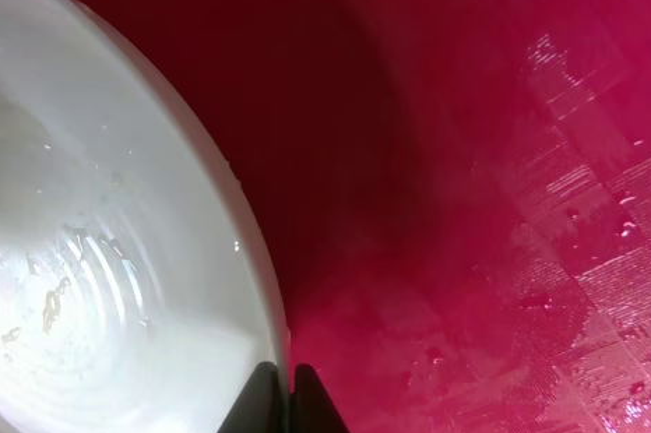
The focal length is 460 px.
* **the white plate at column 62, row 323 offset from gripper (L/R):** Left by 0.07 meters.
* **the white plate depth estimate:** 0.14 meters.
